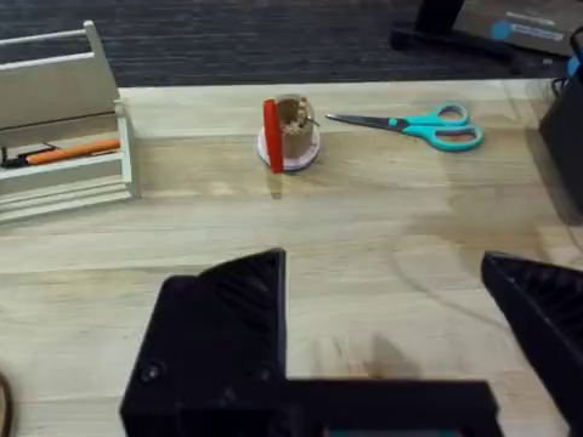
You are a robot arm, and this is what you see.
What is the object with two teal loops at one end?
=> It is a pair of scissors.
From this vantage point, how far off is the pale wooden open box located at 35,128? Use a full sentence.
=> The depth at the pale wooden open box located at 35,128 is 21.2 inches.
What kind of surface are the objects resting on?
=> A light wooden tabletop
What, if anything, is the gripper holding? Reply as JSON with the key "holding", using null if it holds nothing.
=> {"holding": null}
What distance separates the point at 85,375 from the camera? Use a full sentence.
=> Seen from the camera, the point at 85,375 lies at a depth of 17.6 inches.
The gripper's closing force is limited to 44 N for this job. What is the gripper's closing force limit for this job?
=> 44 N
